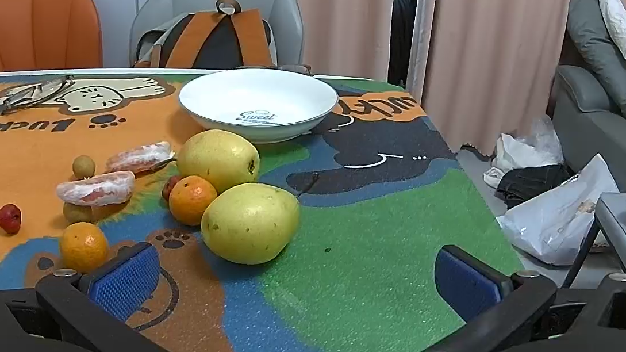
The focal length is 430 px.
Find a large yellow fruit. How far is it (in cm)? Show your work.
Pixel: (249, 222)
Edge pixels: (201, 224), (298, 224)
Span in pixels = 298 − 201 = 97 px
Real span ≈ 7.1 cm
Depth = focal length × real span / span in pixels = 430 × 7.1 / 97 = 31.5 cm
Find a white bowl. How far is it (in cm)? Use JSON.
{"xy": [265, 105], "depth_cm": 58.7}
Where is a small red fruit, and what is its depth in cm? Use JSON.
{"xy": [10, 214], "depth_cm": 31.6}
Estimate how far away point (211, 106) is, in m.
0.563
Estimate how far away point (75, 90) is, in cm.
64.4
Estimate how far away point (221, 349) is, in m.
0.247
